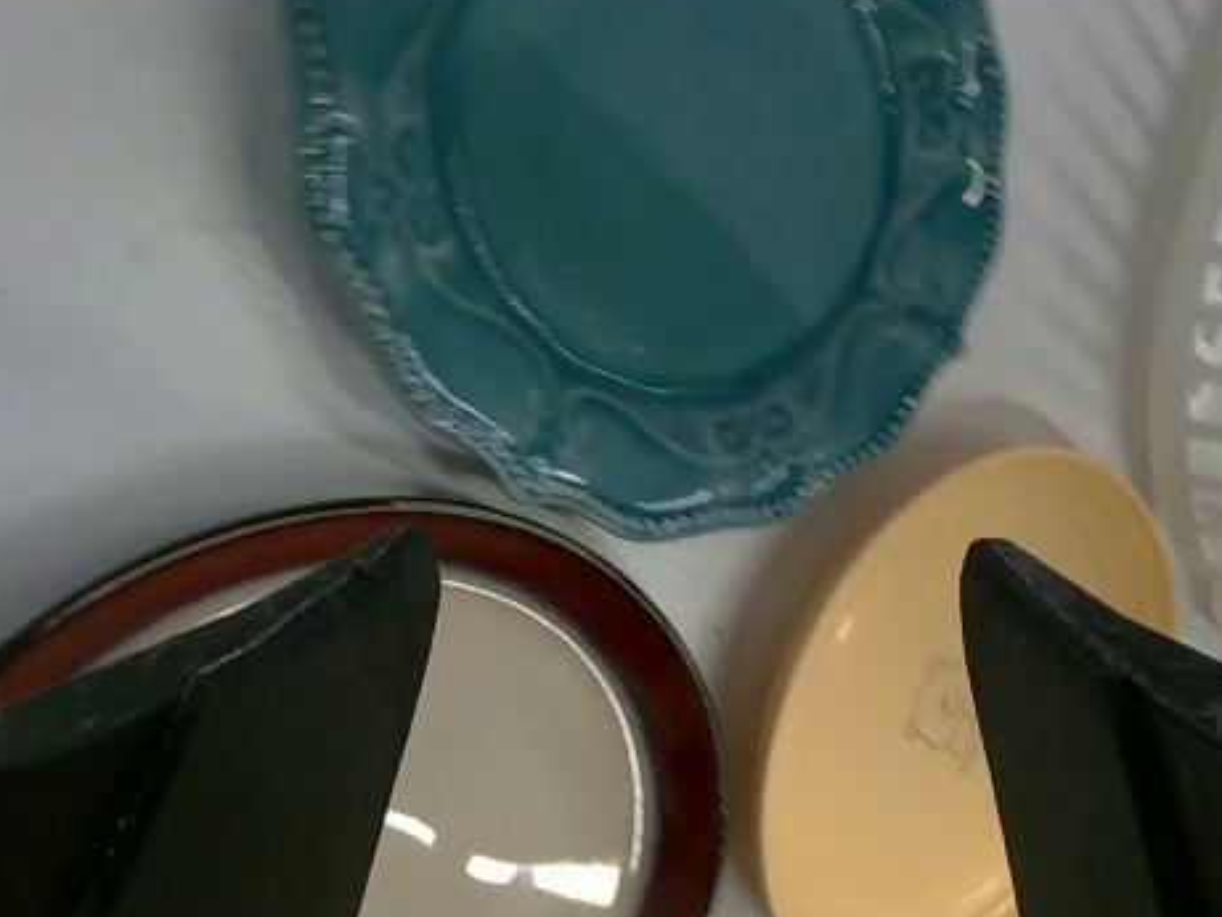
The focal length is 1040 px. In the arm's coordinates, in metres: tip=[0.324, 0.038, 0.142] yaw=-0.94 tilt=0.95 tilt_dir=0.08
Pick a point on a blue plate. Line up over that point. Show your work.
Blue plate: pixel (648, 59)
Going straight down, the gripper lands at: (404, 463)
Offset right in the image: about 0.062 m
Offset up in the image: about 0.100 m
Image right, in the arm's axes = (cos(yaw), sin(yaw)) = (cos(-0.94), sin(-0.94)) = (0.590, -0.808)
Image up, in the arm's axes = (-sin(yaw), cos(yaw)) = (0.808, 0.590)
Move = offset right * image right + offset up * image up = 0.062 * (0.590, -0.808) + 0.100 * (0.808, 0.590) = (0.117, 0.009) m
New position = tip + move = (0.324, 0.038) + (0.117, 0.009) = (0.441, 0.047) m
Length of the move = sqrt(0.117^2 + 0.009^2) = 0.117 m
Lined up to begin with (within 0.02 m)? 0.117 >= 0.02, so no
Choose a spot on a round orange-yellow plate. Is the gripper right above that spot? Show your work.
Round orange-yellow plate: pixel (884, 844)
Going straight down, the gripper lands at: (404, 463)
Offset right in the image: about 0.158 m
Offset up in the image: about -0.144 m
Image right, in the arm's axes = (cos(yaw), sin(yaw)) = (cos(-0.94), sin(-0.94)) = (0.590, -0.808)
Image up, in the arm's axes = (-sin(yaw), cos(yaw)) = (0.808, 0.590)
Move = offset right * image right + offset up * image up = 0.158 * (0.590, -0.808) + (-0.144) * (0.808, 0.590) = (-0.023, -0.213) m
New position = tip + move = (0.324, 0.038) + (-0.023, -0.213) = (0.301, -0.175) m
Length of the move = sqrt((-0.023)^2 + (-0.213)^2) = 0.214 m
Lined up (within 0.02 m)? 0.214 >= 0.02, so no
